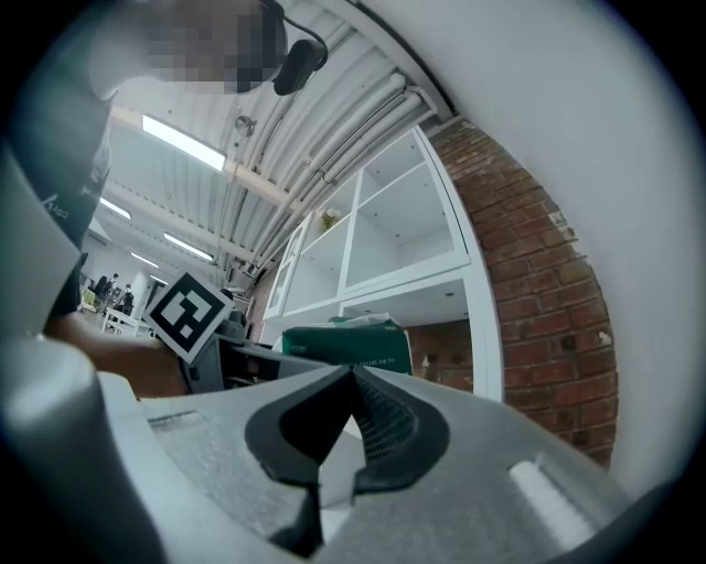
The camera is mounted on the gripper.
How much greater is the camera distance to point (x=253, y=235) than to point (x=330, y=171)? In meters, please. Number only. Answer: 1.55
distance from camera to the pack @ (x=346, y=344)? In meters, please. Number only. Answer: 0.17
From the camera, how far is point (x=334, y=163)? In meters, please. Number only. Answer: 1.31
Is the distance from the camera to point (x=250, y=187) greater than the distance to point (x=264, y=296)? Answer: No.
When you look at this picture and think about how far things are from the camera, which would you say is nearer, point (x=249, y=228) or point (x=376, y=138)? Answer: point (x=376, y=138)
